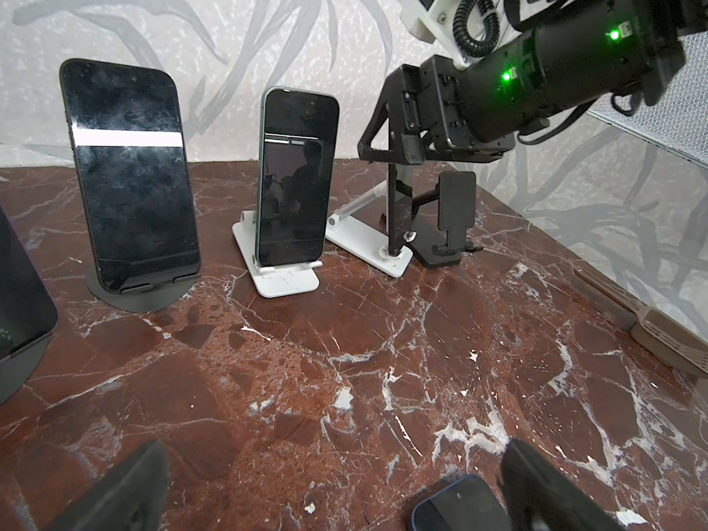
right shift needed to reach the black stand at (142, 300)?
nope
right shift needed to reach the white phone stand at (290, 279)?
nope
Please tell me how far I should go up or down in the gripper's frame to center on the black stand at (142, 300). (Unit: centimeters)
For the arm to point straight at the black stand at (142, 300), its up/down shift in the tool frame is 7.2 cm down.
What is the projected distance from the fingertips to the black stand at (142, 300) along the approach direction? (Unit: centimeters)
About 18.5 cm along the axis.
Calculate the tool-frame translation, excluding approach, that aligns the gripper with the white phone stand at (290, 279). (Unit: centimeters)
Go 4.5 cm to the left and 8.6 cm down.
